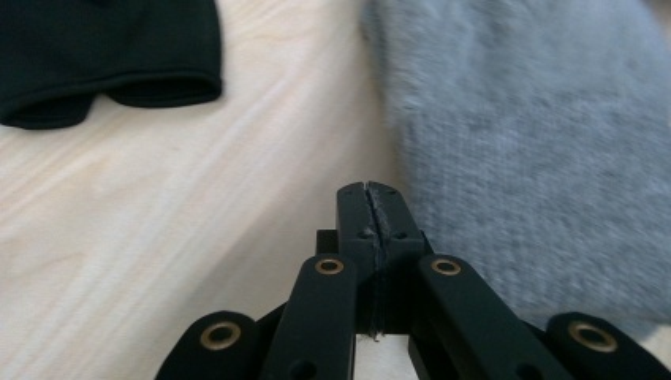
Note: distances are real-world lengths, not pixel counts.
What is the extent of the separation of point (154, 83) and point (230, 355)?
0.13 meters

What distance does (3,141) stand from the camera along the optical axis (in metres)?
0.14

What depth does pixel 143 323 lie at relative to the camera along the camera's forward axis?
0.413 ft

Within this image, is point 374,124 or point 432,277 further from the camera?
point 374,124

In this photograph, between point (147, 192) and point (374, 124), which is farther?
point (374, 124)

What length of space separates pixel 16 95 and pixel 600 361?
0.18 metres

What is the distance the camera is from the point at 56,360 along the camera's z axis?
0.389 feet

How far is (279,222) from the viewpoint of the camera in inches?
5.69

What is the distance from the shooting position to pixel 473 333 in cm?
5.4

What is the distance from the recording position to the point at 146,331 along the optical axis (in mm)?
125

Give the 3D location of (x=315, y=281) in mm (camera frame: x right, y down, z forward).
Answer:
(-4, 18, 69)

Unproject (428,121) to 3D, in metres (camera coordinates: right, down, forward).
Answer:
(0.042, -0.031, 0.155)

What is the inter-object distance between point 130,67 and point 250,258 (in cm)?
8.9

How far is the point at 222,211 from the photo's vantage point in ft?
0.47

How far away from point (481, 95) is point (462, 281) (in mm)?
127

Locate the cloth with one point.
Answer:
(538, 135)

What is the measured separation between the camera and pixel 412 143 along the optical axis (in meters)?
0.15

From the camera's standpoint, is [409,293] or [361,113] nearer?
[409,293]
